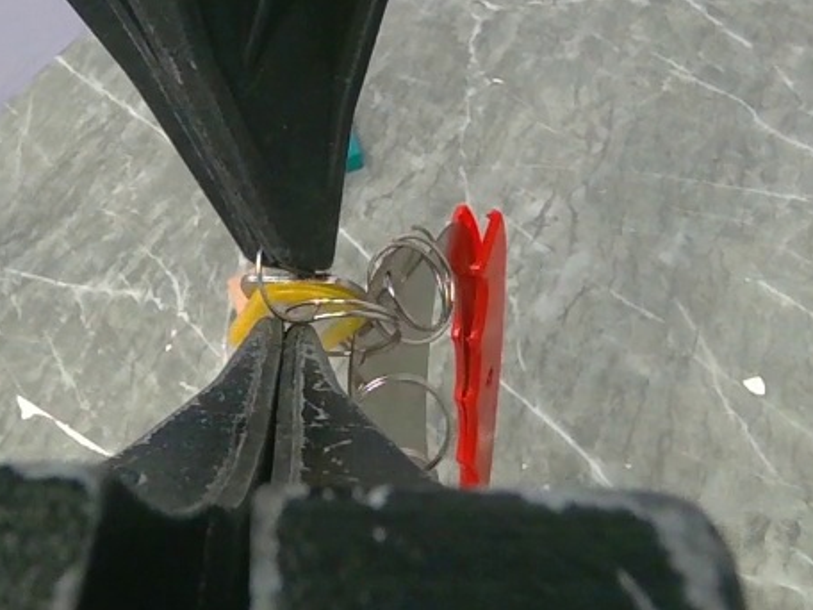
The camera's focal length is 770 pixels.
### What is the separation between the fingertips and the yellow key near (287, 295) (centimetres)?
Around 1.5 centimetres

